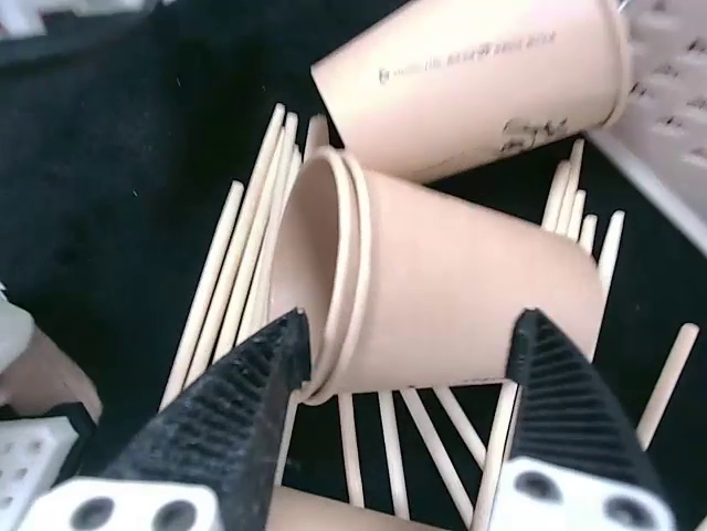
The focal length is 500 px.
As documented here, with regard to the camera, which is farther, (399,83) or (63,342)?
(63,342)

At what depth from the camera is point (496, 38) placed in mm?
153

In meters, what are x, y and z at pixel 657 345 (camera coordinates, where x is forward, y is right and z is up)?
(0.203, 0.125, -0.035)

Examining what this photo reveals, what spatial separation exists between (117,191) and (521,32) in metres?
0.17

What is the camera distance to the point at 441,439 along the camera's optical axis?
0.20 meters

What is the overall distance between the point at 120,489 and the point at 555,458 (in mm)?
69

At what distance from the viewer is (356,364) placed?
13.2 centimetres

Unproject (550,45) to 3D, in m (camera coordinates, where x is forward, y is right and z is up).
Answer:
(0.153, 0.062, 0.064)

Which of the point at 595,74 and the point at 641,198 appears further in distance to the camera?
the point at 641,198

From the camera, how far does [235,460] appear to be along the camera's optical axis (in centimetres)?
8.7

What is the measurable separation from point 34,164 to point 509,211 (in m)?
0.20

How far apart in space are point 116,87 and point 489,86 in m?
0.16

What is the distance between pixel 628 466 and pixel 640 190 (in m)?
0.16

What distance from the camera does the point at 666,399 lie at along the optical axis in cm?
19.9

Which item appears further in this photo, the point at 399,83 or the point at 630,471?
the point at 399,83

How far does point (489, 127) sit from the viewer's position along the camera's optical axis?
0.543 feet

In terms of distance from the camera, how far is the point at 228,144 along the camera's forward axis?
0.703ft

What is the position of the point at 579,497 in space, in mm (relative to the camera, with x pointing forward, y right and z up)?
(74, 34, -35)

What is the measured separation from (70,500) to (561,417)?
83 millimetres

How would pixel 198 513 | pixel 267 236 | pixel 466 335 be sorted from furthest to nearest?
pixel 267 236 → pixel 466 335 → pixel 198 513

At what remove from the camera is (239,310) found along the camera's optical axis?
0.20 m

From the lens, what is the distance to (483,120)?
163mm

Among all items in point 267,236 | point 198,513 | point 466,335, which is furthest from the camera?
point 267,236
